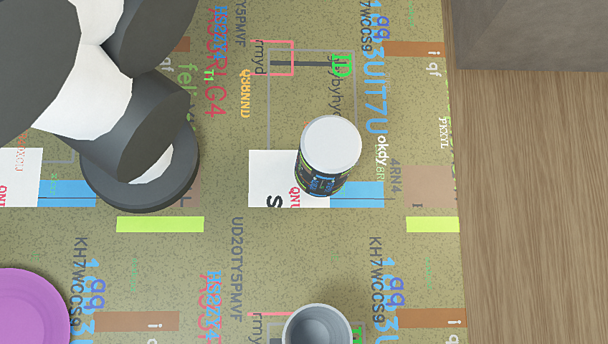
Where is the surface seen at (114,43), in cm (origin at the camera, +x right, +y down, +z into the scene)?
(-14.8, -10.0, 47.3)

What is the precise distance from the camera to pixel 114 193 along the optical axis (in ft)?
2.297

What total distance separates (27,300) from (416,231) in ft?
1.520

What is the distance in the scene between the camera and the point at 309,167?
0.648 metres

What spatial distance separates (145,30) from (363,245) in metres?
0.381

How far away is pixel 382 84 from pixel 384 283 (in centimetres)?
25.8

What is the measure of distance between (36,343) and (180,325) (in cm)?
15.9

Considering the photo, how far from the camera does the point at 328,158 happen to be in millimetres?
639

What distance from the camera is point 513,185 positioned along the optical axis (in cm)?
166.6

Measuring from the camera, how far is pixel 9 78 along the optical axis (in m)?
0.318

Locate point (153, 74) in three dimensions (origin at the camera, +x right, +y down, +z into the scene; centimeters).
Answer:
(-13.5, -8.8, 54.5)

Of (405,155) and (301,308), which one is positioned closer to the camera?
(301,308)

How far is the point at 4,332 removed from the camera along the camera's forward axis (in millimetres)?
681

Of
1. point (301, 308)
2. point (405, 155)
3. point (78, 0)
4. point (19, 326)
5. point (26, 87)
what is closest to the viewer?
point (26, 87)

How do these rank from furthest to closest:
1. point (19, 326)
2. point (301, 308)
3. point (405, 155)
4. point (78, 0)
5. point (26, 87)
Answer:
point (405, 155)
point (19, 326)
point (301, 308)
point (78, 0)
point (26, 87)

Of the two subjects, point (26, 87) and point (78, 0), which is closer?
point (26, 87)

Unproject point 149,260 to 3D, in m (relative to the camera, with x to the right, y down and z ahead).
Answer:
(-0.183, 0.105, 0.718)

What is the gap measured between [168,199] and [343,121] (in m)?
0.226

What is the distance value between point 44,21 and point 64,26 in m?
0.018

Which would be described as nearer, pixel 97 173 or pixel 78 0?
pixel 78 0

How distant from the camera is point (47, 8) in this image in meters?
0.310

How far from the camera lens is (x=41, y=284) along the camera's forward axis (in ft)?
2.250

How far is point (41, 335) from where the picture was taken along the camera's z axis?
0.683 metres
